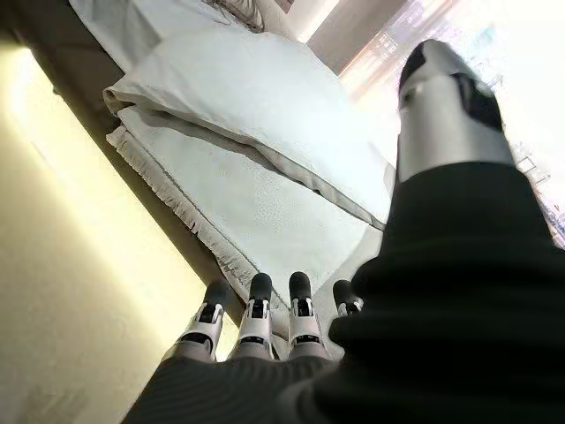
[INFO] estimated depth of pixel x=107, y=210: 29.8 inches.
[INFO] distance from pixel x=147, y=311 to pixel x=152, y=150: 15.8 inches.
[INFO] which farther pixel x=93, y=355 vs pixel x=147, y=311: Pixel x=147, y=311.
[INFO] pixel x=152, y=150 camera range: 25.7 inches.
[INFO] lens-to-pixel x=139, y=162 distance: 26.1 inches.
